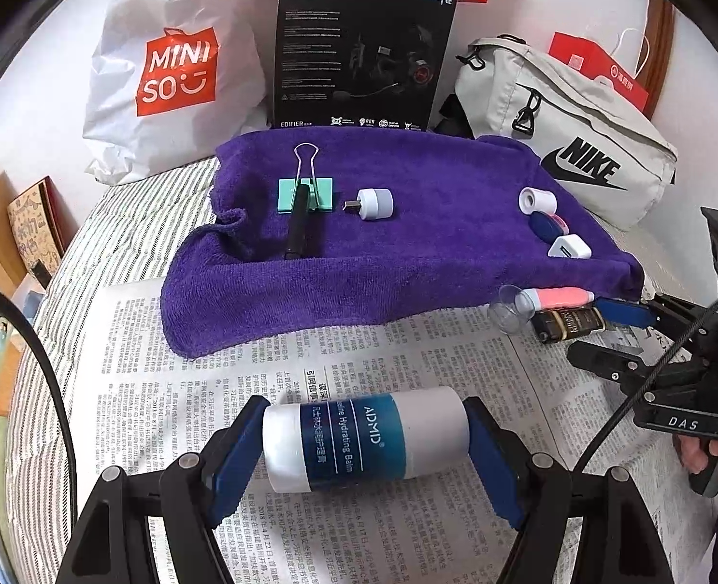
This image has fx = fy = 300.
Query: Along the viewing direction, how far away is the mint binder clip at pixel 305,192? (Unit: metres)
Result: 0.196 metres
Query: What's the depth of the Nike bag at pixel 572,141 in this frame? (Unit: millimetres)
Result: 277 millimetres
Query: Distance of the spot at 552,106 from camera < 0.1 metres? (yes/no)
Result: no
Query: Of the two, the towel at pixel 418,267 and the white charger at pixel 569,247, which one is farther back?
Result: the white charger
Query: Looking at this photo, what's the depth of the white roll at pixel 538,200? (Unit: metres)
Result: 0.245 metres
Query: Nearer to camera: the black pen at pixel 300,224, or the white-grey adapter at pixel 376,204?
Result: the black pen
